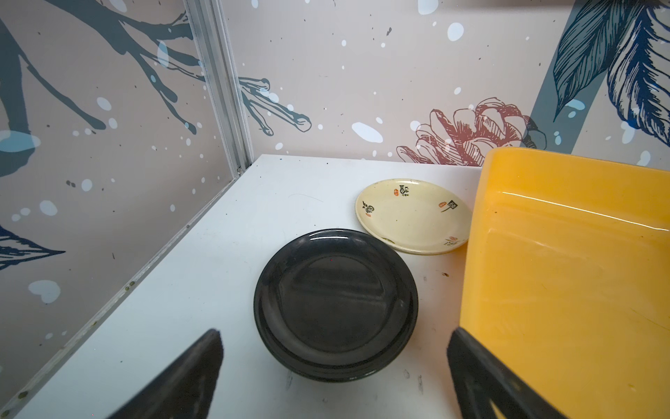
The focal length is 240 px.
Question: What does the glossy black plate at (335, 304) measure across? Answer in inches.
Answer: ~5.7 inches

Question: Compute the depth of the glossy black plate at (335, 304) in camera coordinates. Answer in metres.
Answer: ~0.224 metres

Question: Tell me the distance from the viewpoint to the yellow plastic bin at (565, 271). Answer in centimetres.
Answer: ~24.1 centimetres

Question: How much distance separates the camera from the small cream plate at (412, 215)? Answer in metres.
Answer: ~0.327 metres

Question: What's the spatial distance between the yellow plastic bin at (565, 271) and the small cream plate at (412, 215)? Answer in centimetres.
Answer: ~16.2 centimetres

